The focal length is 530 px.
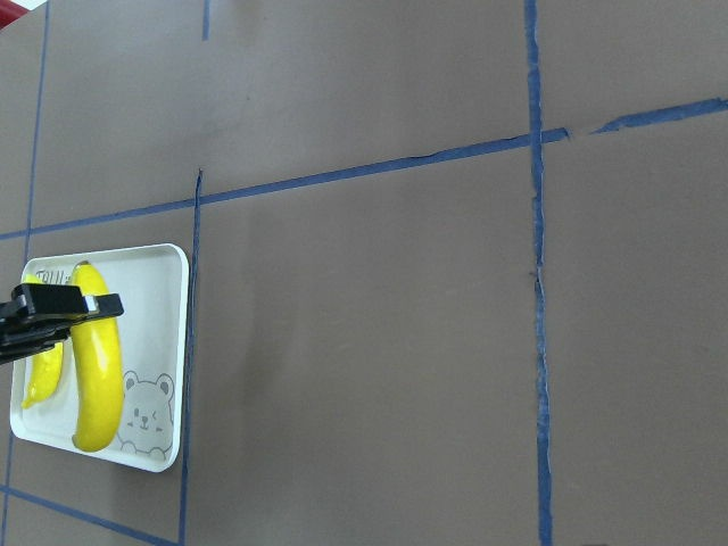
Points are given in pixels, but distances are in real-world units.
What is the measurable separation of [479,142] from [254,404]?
346 mm

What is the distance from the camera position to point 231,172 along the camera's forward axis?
608mm

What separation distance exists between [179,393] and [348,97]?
0.38 m

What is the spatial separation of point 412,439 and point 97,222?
1.815 ft

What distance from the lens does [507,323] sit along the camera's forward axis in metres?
0.42

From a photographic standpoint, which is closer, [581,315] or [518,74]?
[581,315]

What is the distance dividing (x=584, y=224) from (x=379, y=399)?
0.23m

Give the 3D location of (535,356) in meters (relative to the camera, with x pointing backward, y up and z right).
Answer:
(-0.407, -0.066, 0.131)

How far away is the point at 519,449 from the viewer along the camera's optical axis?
407mm

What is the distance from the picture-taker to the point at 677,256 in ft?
1.19

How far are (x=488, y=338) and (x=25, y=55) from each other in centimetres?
95.1

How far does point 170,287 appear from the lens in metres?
0.64

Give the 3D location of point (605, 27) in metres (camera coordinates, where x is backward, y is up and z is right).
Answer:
(-0.404, 0.188, 0.185)

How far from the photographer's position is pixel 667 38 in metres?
0.38

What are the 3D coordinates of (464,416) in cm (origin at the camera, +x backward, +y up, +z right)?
(-43.2, -12.0, 8.2)

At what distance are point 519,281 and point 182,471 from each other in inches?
17.24

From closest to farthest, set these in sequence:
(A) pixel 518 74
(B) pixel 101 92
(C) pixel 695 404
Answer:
1. (C) pixel 695 404
2. (A) pixel 518 74
3. (B) pixel 101 92

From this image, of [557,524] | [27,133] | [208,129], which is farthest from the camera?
[27,133]

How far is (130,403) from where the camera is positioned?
661 mm

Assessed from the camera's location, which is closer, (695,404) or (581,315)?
(695,404)

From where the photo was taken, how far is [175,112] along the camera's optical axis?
67.4 cm

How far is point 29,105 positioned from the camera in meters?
0.89

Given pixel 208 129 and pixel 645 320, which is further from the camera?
pixel 208 129
